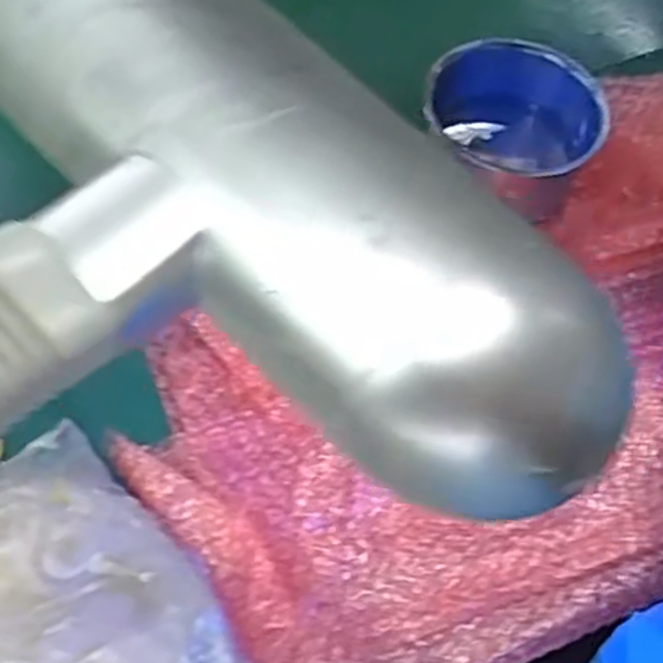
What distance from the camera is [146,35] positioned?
0.734 ft

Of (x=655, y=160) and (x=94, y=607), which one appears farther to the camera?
(x=655, y=160)

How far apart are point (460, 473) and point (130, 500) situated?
284mm

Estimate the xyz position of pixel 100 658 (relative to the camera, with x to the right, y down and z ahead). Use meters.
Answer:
(-0.108, 0.153, 0.390)

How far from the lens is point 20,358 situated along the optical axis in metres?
0.184

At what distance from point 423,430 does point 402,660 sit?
11.14 inches

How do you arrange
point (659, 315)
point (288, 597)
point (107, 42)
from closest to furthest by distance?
1. point (107, 42)
2. point (288, 597)
3. point (659, 315)

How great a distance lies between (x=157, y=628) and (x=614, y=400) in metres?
0.281

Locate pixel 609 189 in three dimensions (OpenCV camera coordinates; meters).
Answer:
(0.205, -0.105, 0.596)

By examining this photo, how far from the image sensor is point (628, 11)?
2.723 ft

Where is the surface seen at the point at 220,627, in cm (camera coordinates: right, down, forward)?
(-5.6, 14.9, 41.8)

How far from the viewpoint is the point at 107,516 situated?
438mm

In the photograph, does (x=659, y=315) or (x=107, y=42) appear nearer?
(x=107, y=42)

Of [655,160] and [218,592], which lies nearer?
[218,592]

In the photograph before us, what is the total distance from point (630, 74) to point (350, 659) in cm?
49.7

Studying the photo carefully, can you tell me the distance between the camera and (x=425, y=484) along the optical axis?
0.663 ft

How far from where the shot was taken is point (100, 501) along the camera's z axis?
443 millimetres

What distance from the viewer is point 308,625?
437 millimetres

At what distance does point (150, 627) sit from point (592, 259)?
14.38 inches

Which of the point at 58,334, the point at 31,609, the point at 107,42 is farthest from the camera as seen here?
the point at 31,609

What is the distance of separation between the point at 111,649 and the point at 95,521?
0.223 ft

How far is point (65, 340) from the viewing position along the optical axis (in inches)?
7.48

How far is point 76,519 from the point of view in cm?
43.3
